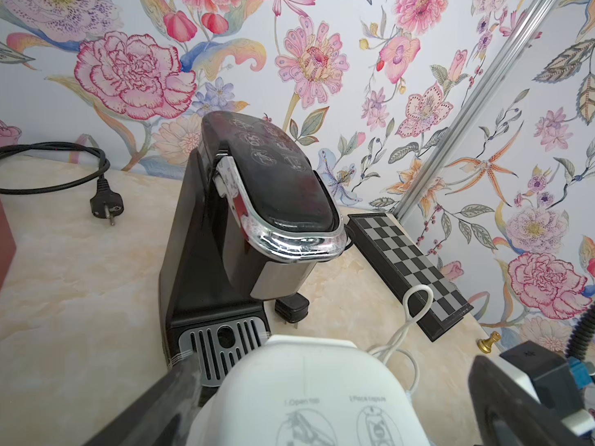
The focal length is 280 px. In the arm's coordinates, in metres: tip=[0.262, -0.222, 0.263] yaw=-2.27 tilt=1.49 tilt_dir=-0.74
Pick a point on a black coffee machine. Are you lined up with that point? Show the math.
Black coffee machine: pixel (256, 226)
Where the gripper would land if lowered vertically: (303, 412)
Offset right in the picture ≈ -0.044 m
Offset up in the picture ≈ 0.102 m
Picture right, in the arm's axes = (cos(yaw), sin(yaw)) = (cos(-2.27), sin(-2.27)) = (-0.644, -0.765)
Picture up, in the arm's axes = (-sin(yaw), cos(yaw)) = (0.765, -0.644)
Move = offset right × picture right + offset up × picture up = -0.044 × (-0.644, -0.765) + 0.102 × (0.765, -0.644) = (0.106, -0.032) m
Target = tip + move = (0.262, -0.222) + (0.106, -0.032) = (0.368, -0.254) m
Distance to move = √(0.106² + (-0.032)²) = 0.111 m
Lined up (within 0.02 m)? 0.111 ≥ 0.02, so no
